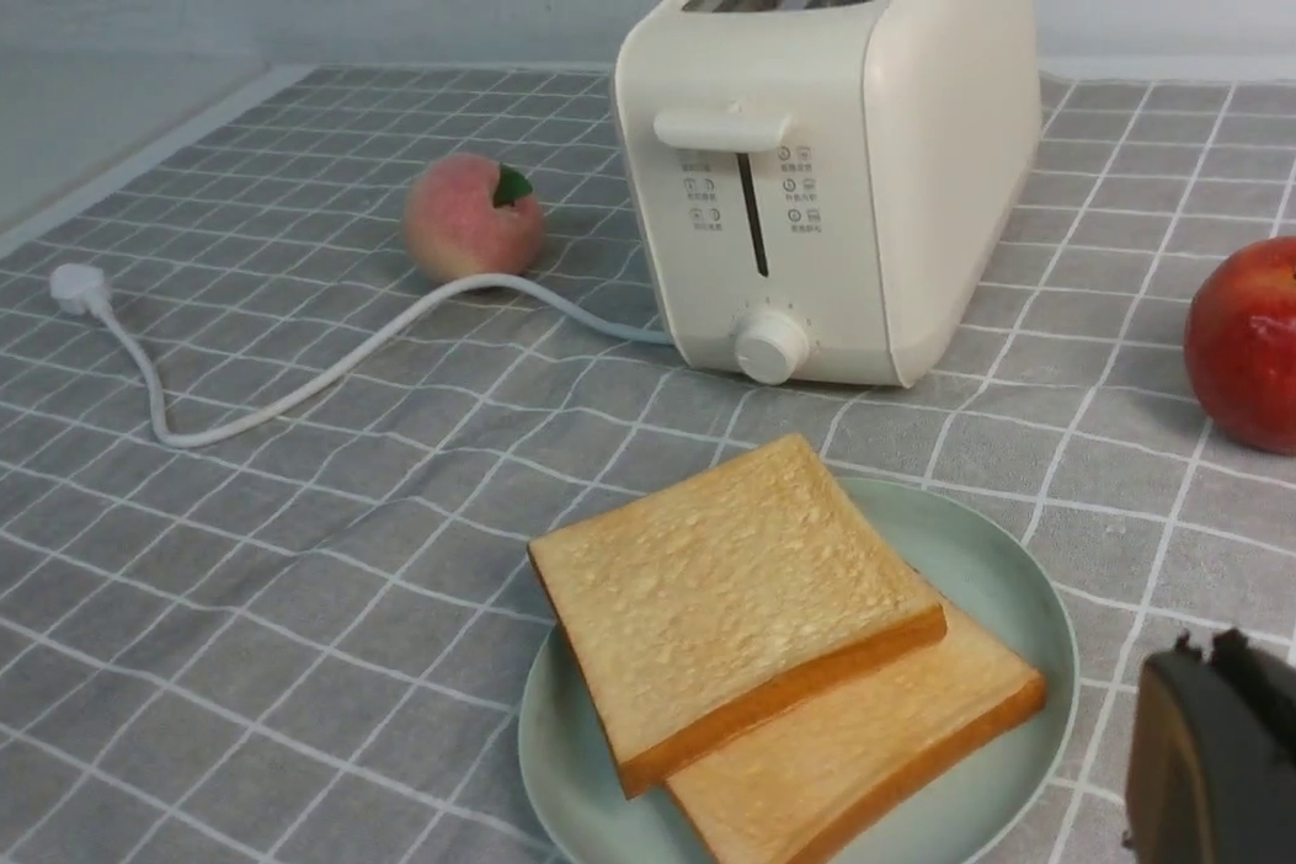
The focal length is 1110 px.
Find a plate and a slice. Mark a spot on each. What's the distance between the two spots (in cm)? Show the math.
Plate: pixel (628, 838), depth ≈ 35.2 cm
Slice: pixel (798, 785), depth ≈ 33.7 cm
Difference across the image ≈ 5.7 cm
Depth difference = 35.2 - 33.7 = 1.5 cm
Straight-line distance = √(difference across the image² + depth difference²) = √(5.7² + 1.5²) = 5.9 cm
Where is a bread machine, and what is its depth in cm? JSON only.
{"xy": [830, 118], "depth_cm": 41.0}
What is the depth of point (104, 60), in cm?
127.2
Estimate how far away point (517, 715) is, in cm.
40.1
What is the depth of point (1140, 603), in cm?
39.1
